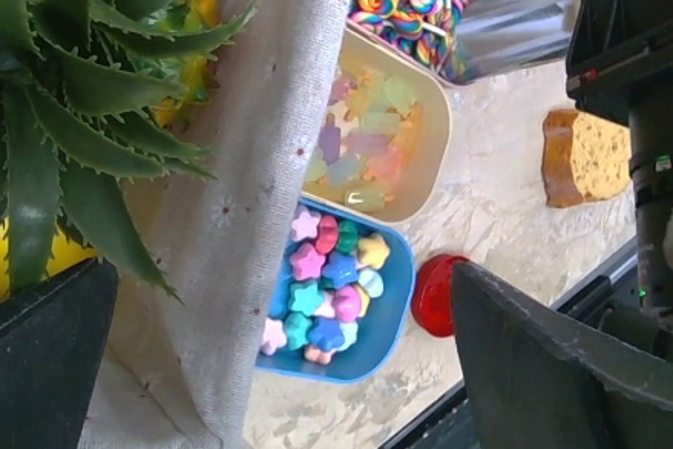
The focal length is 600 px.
Suppose the metal scoop seen at 515,28 and the pineapple seen at 25,45 swapped spots. In the image, which side of the pineapple seen at 25,45 would the metal scoop seen at 515,28 then be on: left or right?
Answer: left
If the gripper moved right, as seen from its wrist camera, would that carry it toward the metal scoop seen at 515,28?
Answer: yes
If the pineapple seen at 25,45 were in the middle of the frame, which direction, left or right, would the camera turn to put the pink star-shaped candy seen at 308,232 there instead?
Answer: right
If something moved straight from the lens to each object at the same pace, which trip, to the metal scoop seen at 515,28 or the pineapple seen at 25,45, would be slower?
Answer: the metal scoop
